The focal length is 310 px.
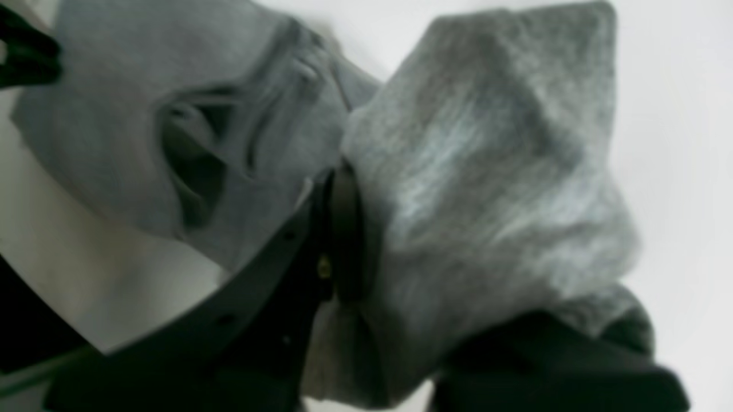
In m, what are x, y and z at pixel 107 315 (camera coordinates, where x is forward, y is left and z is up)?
(0.244, 0.204, -0.085)

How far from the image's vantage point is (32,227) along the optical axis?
0.249 metres

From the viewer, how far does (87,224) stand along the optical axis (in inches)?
9.64

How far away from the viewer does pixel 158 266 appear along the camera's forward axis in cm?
24.3

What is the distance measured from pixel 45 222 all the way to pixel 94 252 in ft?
0.159

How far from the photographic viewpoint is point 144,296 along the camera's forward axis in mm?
243

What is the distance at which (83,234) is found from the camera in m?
0.245

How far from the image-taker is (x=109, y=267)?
0.803 ft

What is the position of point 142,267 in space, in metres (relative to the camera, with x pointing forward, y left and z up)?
(0.243, 0.175, -0.048)

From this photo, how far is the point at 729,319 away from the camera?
8.11 inches

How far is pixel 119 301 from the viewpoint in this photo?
0.244m
